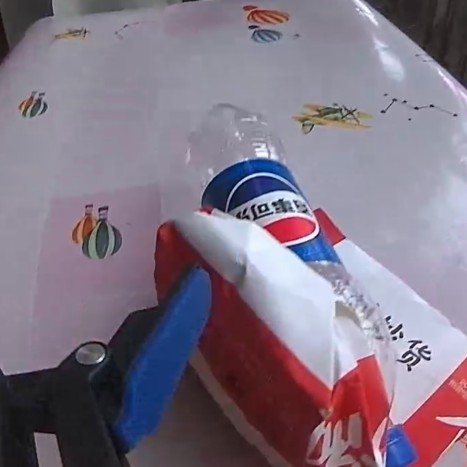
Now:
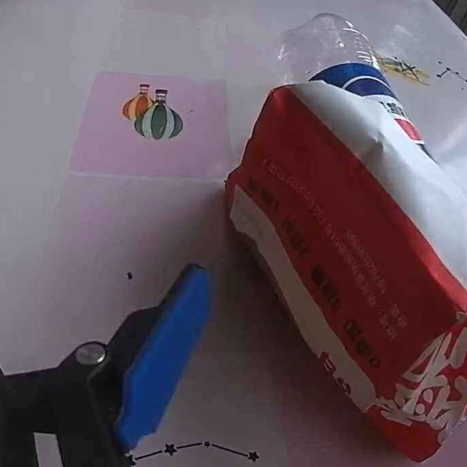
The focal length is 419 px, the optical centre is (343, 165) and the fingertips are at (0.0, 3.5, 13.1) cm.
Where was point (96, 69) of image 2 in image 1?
[48, 198]
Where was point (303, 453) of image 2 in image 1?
out of view
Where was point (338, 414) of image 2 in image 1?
out of view
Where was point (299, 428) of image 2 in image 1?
out of view
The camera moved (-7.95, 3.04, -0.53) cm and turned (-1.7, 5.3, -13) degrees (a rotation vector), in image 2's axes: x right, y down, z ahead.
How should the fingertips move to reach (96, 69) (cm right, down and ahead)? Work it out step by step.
Same point in image 1: (48, 198)
Lens distortion: too large to triangulate
Estimated depth ≈ 25.1 cm
Right of the camera ≈ -17.3 cm
Down from the camera ≈ -6.7 cm
From the fingertips = (right, down, depth) − fingertips = (-17.3, -6.7, 25.1) − (0.0, 3.5, 13.1) = (-17.3, -10.2, 12.0) cm
Would closing now pinch that exact spot? no
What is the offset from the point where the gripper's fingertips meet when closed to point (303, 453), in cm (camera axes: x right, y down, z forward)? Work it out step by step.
Same point in image 1: out of view, so can't triangulate
Estimated depth ≈ 13.6 cm
Right of the camera ≈ -1.6 cm
Down from the camera ≈ 11.3 cm
From the fingertips = (right, down, depth) − fingertips = (-1.6, 11.3, 13.6) − (0.0, 3.5, 13.1) = (-1.6, 7.8, 0.5) cm
Would closing now pinch that exact spot? no
